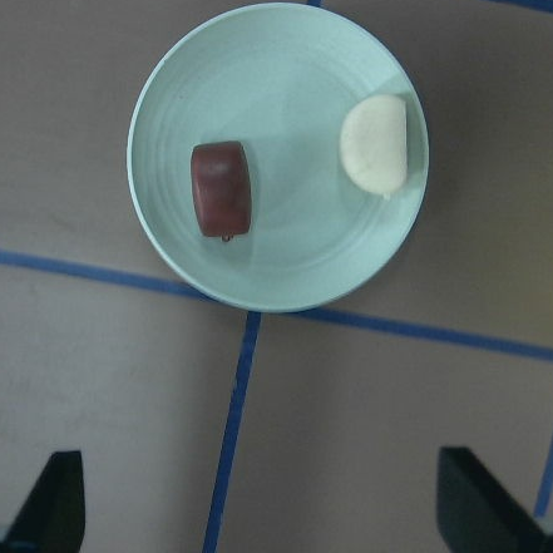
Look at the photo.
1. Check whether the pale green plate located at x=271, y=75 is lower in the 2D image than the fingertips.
no
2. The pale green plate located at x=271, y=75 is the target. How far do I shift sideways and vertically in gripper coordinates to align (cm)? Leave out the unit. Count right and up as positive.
[3.0, 15.6]
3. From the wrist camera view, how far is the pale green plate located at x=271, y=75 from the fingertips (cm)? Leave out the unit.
31.0
